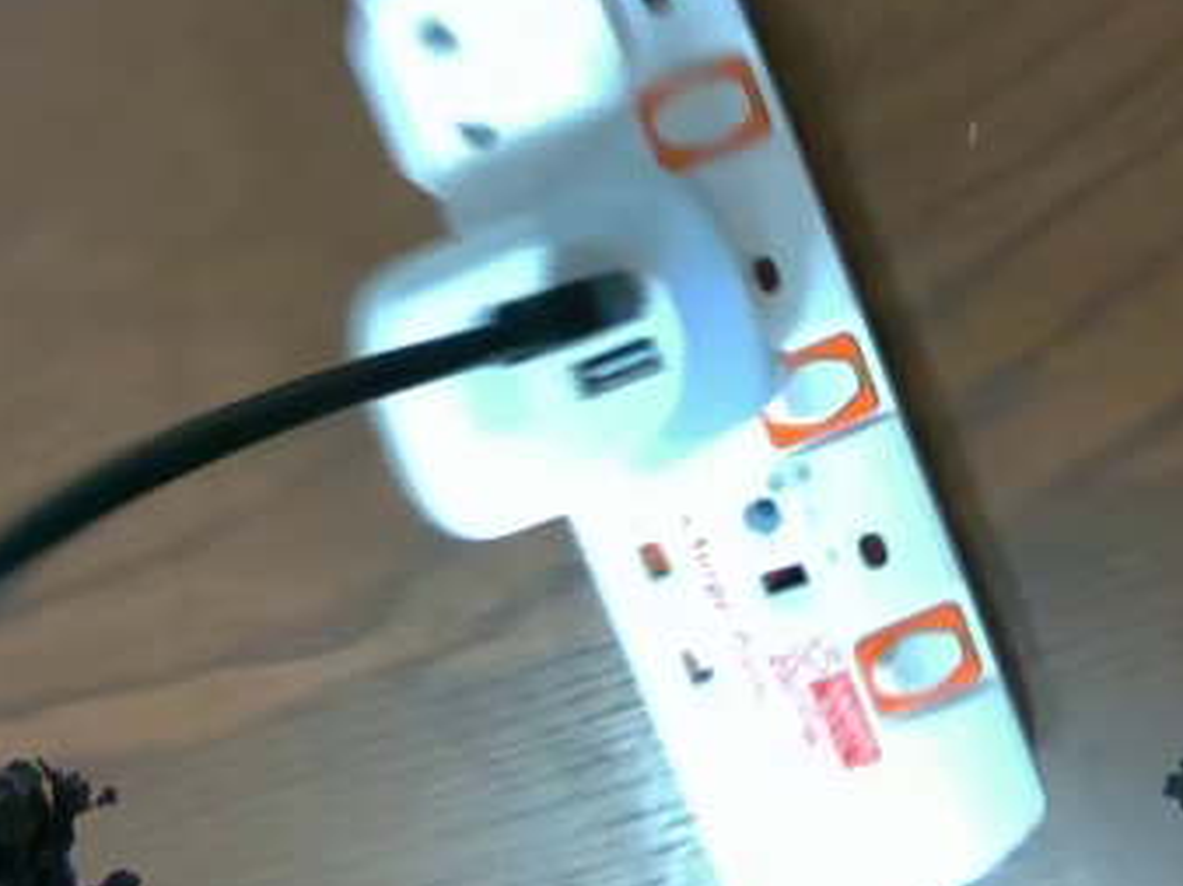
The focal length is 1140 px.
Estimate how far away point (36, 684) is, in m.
0.300
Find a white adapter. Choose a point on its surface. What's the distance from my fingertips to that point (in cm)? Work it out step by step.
Where the fingertips would meet: at (588, 828), depth ~ 9.5 cm
White adapter: at (558, 64), depth ~ 19.9 cm
Ahead = object depth - fingertip depth = 19.9 - 9.5 = 10.4 cm
Right of the fingertips ~ -0.6 cm
Down from the fingertips ~ -9.6 cm
Total distance = sqrt(ahead**2 + right**2 + down**2) = sqrt(10.4**2 + (-0.6)**2 + (-9.6)**2) = 14.2 cm
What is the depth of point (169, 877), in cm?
30.0
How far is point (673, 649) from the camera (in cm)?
22.3
